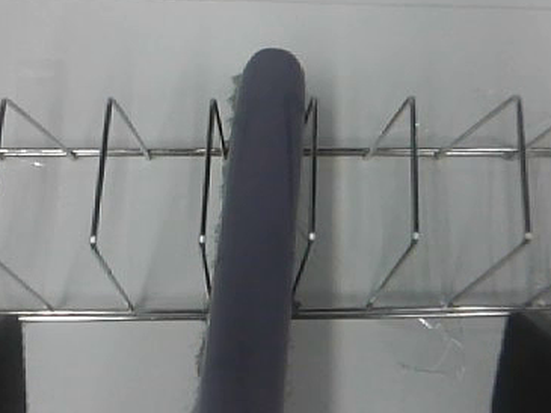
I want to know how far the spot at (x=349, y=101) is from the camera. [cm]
39.3 cm

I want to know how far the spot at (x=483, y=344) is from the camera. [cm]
36.2 cm

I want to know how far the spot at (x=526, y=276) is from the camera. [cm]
37.1 cm

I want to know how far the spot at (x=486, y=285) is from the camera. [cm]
36.9 cm

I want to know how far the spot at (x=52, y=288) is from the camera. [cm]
35.6 cm

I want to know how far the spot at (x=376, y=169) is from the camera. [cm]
38.2 cm

